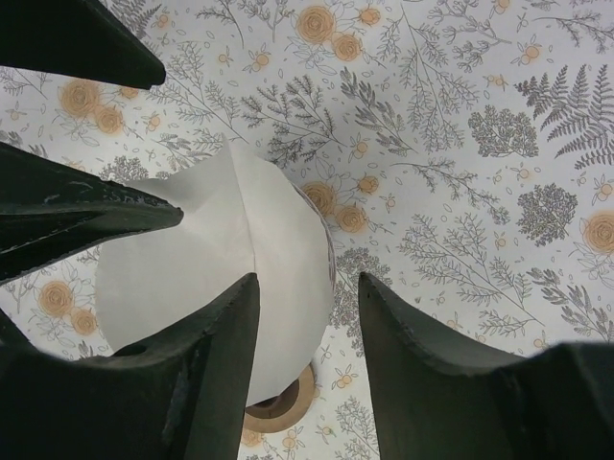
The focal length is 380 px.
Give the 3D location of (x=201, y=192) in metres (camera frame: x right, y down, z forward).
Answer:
(-0.048, -0.019, 0.167)

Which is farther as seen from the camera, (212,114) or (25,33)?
(212,114)

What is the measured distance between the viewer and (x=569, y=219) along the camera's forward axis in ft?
1.216

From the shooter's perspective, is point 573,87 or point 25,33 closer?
point 25,33

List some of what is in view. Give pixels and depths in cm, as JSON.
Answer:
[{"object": "filter", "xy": [221, 259], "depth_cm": 17.4}]

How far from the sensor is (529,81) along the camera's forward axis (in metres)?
0.372

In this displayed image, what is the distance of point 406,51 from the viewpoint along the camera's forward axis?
14.96 inches

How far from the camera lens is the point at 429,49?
0.378 m

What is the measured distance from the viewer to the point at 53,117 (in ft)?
1.331

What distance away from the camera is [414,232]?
15.00 inches

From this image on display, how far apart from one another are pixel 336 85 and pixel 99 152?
0.863ft

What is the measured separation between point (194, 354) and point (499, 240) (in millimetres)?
369

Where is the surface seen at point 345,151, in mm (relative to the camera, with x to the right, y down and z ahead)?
(36, -84, 385)

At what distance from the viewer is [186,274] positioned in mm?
175

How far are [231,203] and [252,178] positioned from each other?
0.59 inches

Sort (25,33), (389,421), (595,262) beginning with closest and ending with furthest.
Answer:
(389,421) < (25,33) < (595,262)

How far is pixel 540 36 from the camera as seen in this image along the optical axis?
0.371 meters

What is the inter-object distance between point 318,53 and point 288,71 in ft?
0.120
